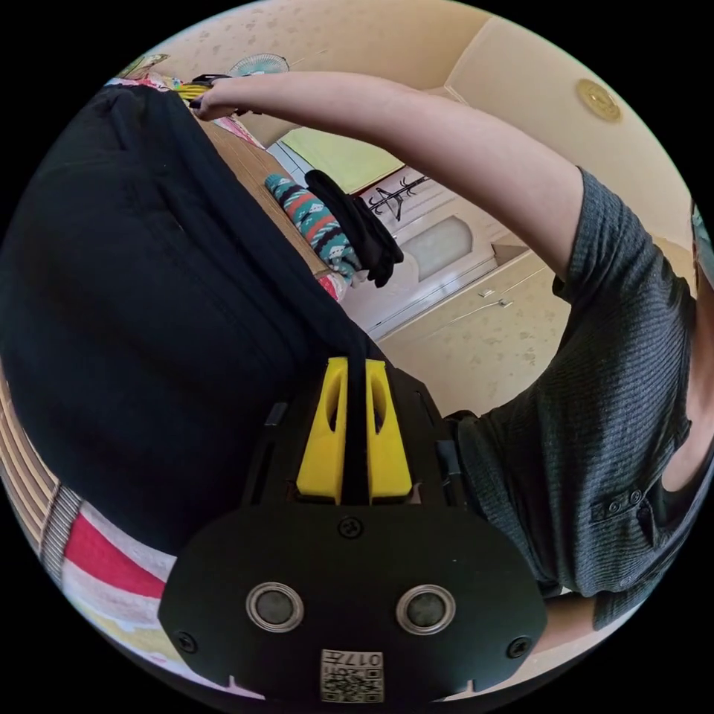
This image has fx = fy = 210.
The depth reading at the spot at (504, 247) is 192 centimetres.
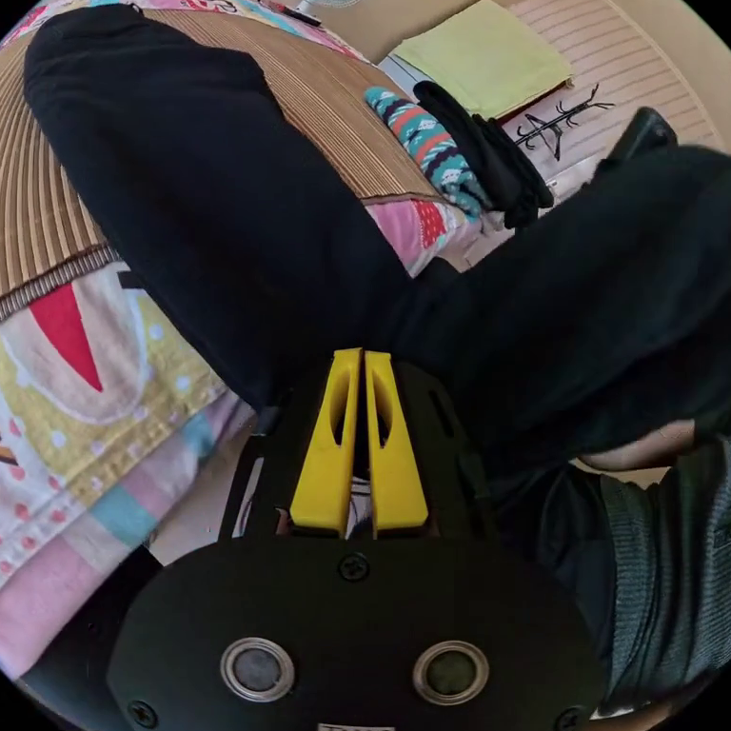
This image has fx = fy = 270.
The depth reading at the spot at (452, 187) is 51 centimetres.
